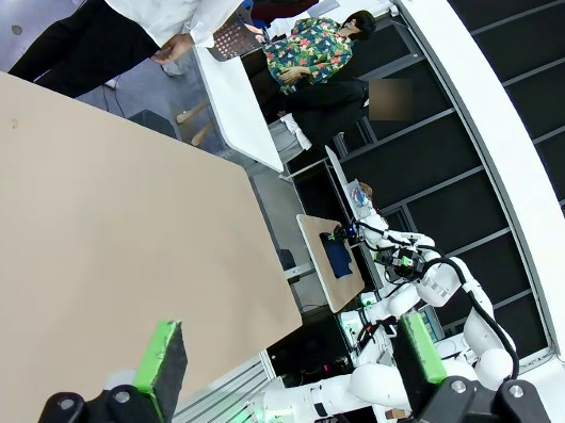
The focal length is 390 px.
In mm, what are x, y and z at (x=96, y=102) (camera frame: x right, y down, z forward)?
(-1099, -644, 2049)

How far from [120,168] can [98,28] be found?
69.0 cm

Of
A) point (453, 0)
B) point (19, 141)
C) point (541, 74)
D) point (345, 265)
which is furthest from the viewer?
point (453, 0)

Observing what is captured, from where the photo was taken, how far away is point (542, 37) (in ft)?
12.41

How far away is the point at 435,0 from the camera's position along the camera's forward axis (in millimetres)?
4365

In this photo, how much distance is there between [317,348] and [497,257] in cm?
326.4

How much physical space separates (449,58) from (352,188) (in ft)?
6.86

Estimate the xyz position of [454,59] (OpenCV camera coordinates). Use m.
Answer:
(2.136, -1.915, 4.253)

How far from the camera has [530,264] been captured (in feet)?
12.95

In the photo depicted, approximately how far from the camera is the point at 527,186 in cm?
387.3

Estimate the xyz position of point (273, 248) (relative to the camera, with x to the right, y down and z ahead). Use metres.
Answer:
(-0.031, 0.126, 1.300)

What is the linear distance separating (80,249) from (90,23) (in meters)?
0.96

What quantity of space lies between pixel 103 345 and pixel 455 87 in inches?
188.13

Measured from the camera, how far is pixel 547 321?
3.79 metres

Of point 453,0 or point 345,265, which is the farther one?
point 453,0

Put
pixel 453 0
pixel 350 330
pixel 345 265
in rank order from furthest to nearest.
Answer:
pixel 453 0 → pixel 345 265 → pixel 350 330

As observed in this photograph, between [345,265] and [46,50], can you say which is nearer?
[46,50]

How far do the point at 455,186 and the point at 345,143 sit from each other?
155.2 cm

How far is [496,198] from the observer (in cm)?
426.6

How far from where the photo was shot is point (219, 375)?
0.73 meters

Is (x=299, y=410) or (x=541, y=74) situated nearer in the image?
(x=299, y=410)

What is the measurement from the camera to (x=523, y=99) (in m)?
3.90

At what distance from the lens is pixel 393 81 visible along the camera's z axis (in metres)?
4.76
